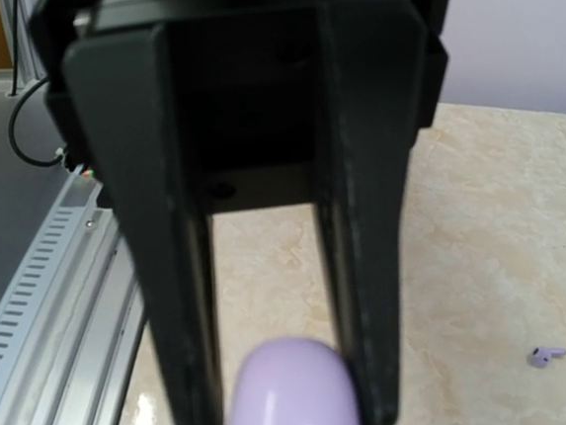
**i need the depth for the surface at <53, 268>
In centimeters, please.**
43

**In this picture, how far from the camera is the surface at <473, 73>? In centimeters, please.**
72

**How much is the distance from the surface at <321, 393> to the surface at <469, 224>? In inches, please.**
18

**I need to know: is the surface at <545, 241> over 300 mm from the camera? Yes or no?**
Yes.

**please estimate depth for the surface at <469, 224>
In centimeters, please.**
50

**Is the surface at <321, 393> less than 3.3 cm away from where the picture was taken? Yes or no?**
No.

